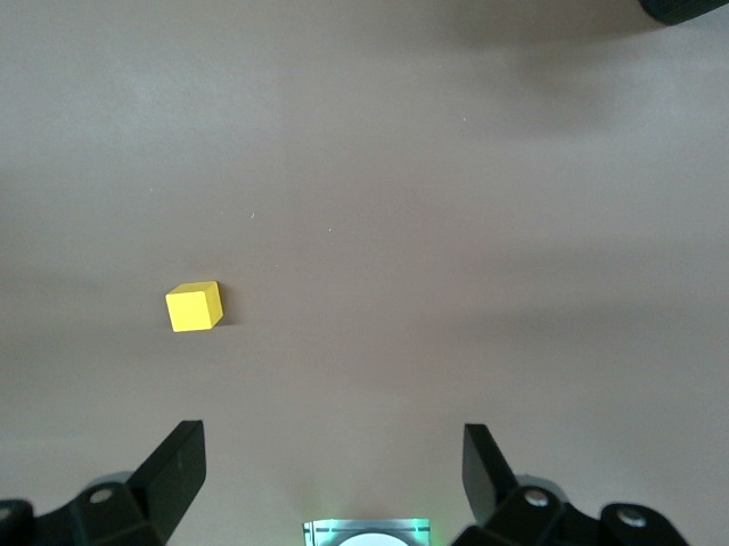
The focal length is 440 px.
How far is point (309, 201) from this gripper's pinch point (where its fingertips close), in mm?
421

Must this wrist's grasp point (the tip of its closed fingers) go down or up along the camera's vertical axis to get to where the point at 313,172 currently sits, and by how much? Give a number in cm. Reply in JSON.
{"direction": "up", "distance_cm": 18.6}

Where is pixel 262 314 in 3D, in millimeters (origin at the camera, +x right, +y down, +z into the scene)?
(-141, 54, 594)

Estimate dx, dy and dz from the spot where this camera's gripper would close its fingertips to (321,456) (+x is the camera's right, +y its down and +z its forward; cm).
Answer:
(-5.7, 21.1, 48.8)

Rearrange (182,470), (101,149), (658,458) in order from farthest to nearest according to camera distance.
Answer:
(658,458)
(101,149)
(182,470)

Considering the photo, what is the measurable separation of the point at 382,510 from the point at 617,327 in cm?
43.9

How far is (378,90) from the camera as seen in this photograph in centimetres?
51.6

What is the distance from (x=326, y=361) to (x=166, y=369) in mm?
226

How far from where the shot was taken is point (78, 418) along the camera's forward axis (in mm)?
640

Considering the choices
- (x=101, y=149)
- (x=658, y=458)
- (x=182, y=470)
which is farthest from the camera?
(x=658, y=458)

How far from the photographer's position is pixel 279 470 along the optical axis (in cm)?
65.9

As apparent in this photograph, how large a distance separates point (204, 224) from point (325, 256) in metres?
0.159

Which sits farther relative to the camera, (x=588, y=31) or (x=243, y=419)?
(x=243, y=419)

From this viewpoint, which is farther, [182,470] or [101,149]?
[101,149]

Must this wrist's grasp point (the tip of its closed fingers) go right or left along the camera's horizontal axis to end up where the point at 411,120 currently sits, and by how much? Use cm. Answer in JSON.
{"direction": "right", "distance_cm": 6.4}

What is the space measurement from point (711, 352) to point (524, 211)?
0.334 metres

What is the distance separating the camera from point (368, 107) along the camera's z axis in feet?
1.712

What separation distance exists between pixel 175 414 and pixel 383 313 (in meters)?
0.339

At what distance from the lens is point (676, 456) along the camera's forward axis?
25.26 inches

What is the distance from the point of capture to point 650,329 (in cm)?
59.0

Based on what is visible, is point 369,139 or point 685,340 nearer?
point 369,139

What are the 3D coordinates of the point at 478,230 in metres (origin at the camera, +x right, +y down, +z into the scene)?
(0.141, -0.056, 0.559)

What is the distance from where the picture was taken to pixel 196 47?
1.662ft

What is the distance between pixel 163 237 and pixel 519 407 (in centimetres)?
54.0

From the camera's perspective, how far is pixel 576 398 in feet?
2.032

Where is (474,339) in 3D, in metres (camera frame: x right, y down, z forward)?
(0.145, 0.088, 0.598)

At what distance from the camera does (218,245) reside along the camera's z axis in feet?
1.867
